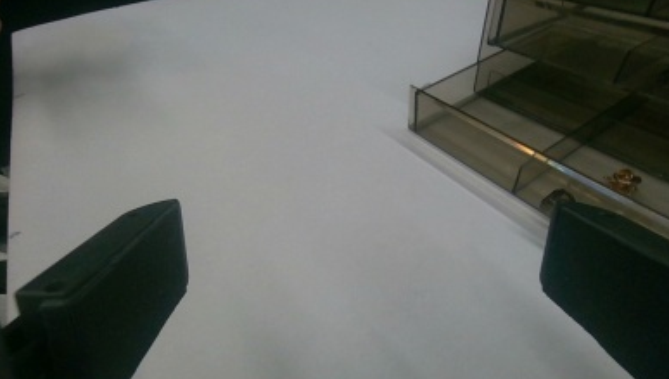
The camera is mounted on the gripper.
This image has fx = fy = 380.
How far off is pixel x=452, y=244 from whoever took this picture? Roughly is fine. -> approx. 0.17 metres
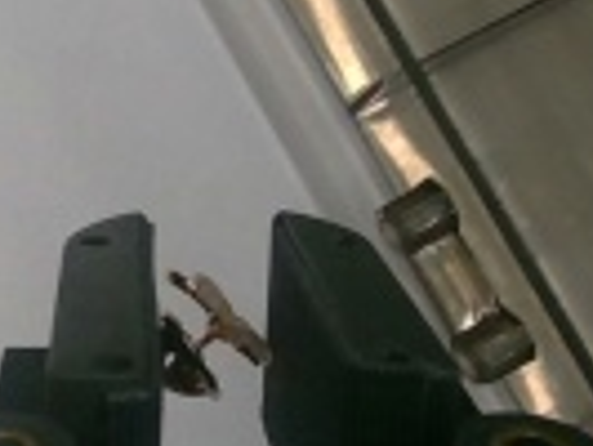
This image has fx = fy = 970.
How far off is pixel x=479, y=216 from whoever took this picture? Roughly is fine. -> approx. 0.16 metres
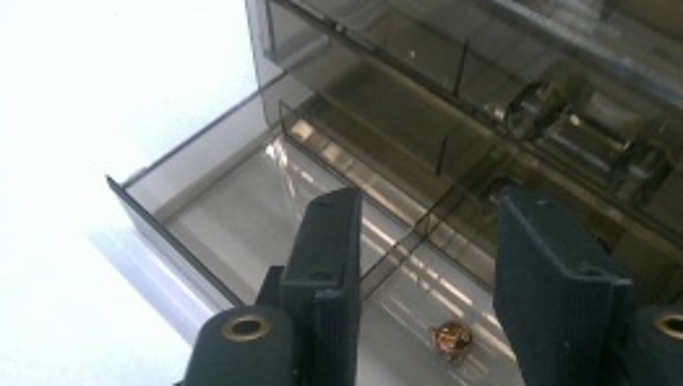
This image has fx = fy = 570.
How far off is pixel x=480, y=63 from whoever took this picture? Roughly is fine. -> approx. 0.13 metres
